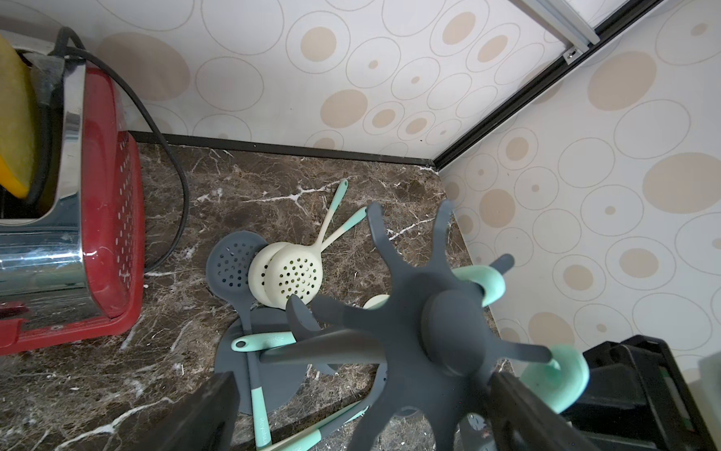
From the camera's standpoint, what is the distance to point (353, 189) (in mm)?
648

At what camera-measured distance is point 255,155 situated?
543 mm

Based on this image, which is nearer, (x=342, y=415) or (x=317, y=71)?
(x=342, y=415)

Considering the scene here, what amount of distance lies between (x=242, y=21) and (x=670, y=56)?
29.57 inches

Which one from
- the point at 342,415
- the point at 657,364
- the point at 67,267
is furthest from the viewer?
the point at 342,415

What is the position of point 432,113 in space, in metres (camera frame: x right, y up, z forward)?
(0.181, 0.263, 0.692)

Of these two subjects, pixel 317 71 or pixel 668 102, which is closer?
pixel 317 71

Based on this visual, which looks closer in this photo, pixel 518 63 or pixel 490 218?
pixel 518 63

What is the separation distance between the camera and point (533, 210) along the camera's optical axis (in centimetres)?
71.6

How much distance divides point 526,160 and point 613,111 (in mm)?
184

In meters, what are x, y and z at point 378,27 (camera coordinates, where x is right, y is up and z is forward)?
(0.028, 0.295, 0.442)

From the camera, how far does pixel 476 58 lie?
1.849 ft

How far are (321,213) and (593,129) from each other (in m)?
0.625

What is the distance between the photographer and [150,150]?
44.5 cm

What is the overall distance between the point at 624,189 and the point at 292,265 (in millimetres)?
690

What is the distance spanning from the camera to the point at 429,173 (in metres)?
0.837

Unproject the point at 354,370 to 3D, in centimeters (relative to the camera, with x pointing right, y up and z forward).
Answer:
(-1.0, -24.5, 49.1)

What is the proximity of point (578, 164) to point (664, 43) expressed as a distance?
0.761ft

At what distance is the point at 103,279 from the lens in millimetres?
239

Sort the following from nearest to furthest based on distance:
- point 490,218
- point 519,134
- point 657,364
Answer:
1. point 657,364
2. point 519,134
3. point 490,218

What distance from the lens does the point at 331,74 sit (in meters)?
0.497

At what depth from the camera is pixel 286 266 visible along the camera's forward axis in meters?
0.432

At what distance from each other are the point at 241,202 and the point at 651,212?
2.610ft
